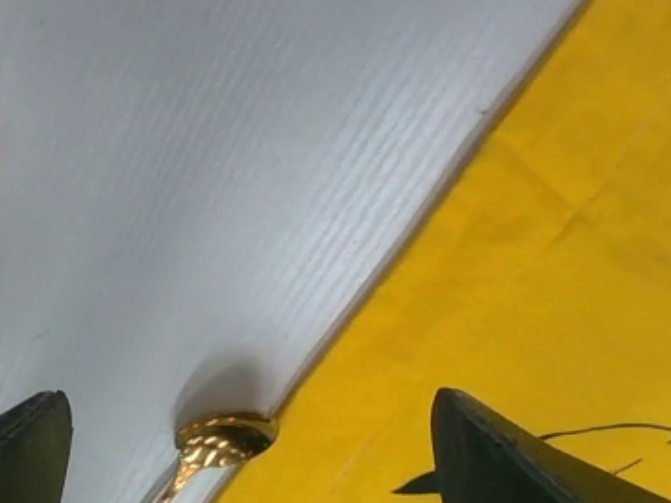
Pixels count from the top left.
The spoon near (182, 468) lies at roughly 29 cm from the camera.
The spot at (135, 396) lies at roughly 27 cm from the camera.
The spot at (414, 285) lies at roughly 27 cm from the camera.
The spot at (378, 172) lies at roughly 24 cm from the camera.
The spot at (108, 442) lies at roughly 28 cm from the camera.
